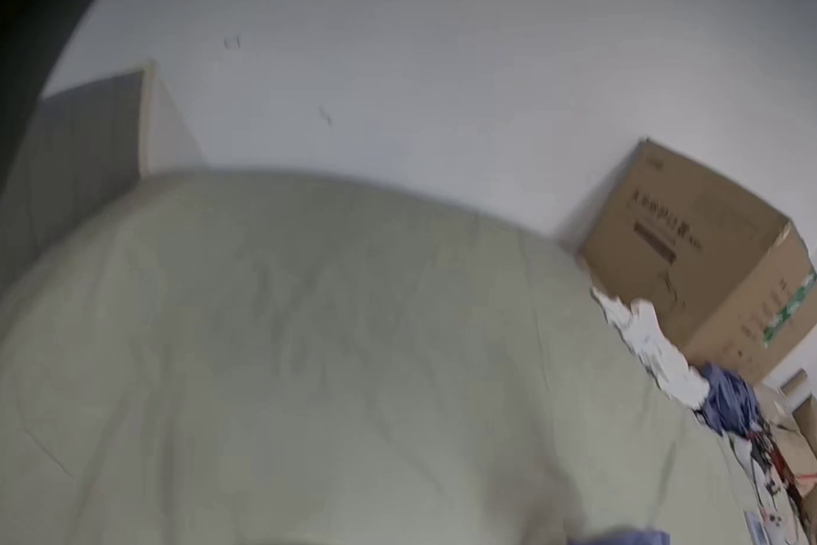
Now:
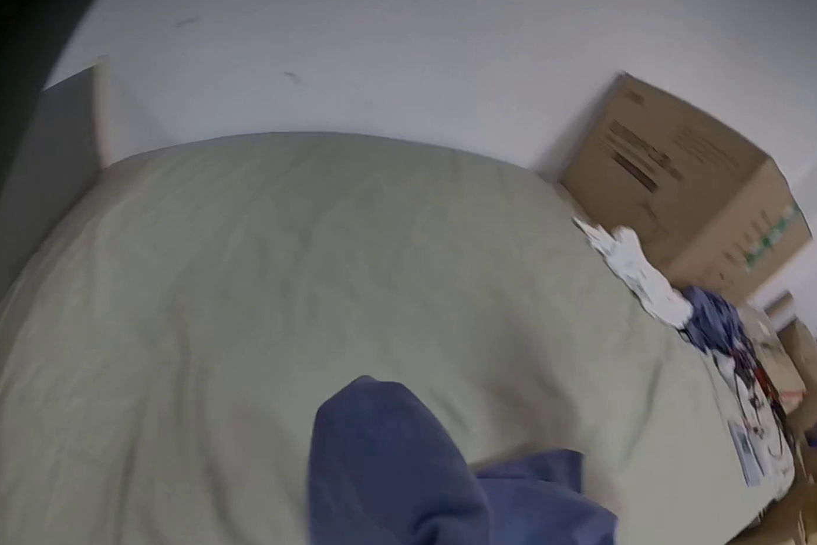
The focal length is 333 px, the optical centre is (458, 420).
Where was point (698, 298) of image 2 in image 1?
[715, 376]
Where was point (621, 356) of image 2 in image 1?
[631, 436]
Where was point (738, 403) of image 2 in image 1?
[754, 490]
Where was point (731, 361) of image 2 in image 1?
[748, 444]
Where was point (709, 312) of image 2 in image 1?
[727, 391]
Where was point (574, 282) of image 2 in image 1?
[586, 355]
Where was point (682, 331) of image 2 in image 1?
[698, 412]
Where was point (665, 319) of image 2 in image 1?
[681, 399]
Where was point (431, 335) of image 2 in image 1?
[423, 399]
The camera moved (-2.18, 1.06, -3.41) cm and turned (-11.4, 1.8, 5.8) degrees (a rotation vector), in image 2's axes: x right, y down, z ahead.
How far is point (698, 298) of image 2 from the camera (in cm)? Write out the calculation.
In image 1: (715, 376)
Lens distortion: too large to triangulate
Depth ≈ 64.9 cm
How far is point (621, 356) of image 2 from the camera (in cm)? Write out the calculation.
In image 1: (631, 436)
Lens distortion: too large to triangulate
Depth ≈ 49.3 cm
